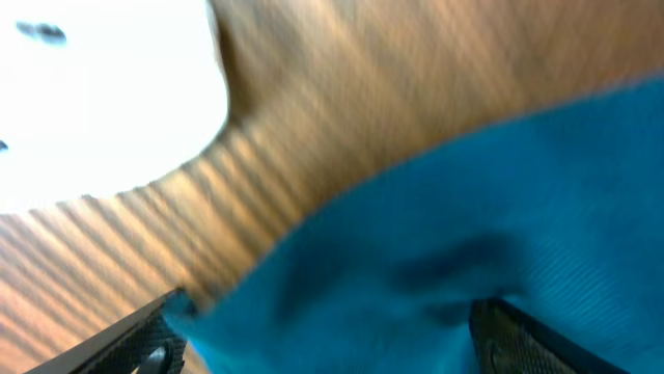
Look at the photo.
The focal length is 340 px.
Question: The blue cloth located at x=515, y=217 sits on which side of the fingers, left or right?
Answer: To reach the blue cloth located at x=515, y=217, the hand has to go right.

